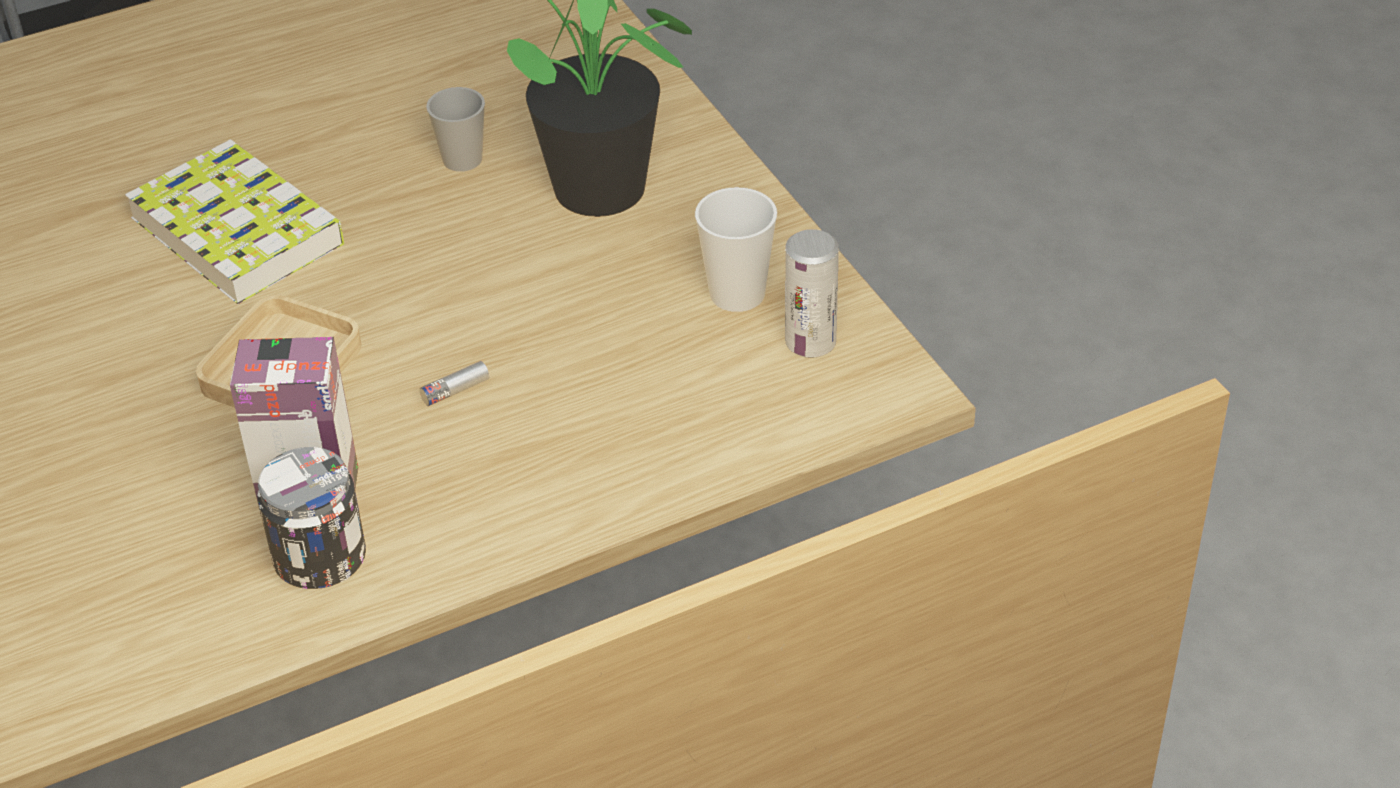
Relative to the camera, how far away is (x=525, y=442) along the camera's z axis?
217.5cm

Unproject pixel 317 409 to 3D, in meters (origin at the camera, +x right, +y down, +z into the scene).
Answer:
(-0.351, 0.014, 2.013)

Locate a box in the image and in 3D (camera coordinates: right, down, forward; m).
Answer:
[290,400], at (-0.375, 0.006, 2.004)

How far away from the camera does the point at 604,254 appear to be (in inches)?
93.76

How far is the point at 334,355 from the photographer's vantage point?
2035 mm

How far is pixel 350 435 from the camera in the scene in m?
2.112

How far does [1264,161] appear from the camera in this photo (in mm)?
3587

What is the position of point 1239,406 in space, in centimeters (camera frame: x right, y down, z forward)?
(78.2, 1.8, 317.6)

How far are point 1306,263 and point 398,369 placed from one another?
67.14 inches

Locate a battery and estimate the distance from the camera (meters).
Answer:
(454,383), 2.213 meters

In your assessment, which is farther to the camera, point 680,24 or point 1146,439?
point 680,24

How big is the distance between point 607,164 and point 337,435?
49.4 cm

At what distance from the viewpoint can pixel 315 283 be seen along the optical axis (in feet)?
7.737

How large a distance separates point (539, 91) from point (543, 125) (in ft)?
0.179

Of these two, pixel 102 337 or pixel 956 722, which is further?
pixel 102 337

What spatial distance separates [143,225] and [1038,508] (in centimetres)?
115.5

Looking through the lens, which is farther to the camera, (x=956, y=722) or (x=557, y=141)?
(x=557, y=141)

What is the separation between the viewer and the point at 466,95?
248.1cm

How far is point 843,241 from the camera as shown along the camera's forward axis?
3.466m
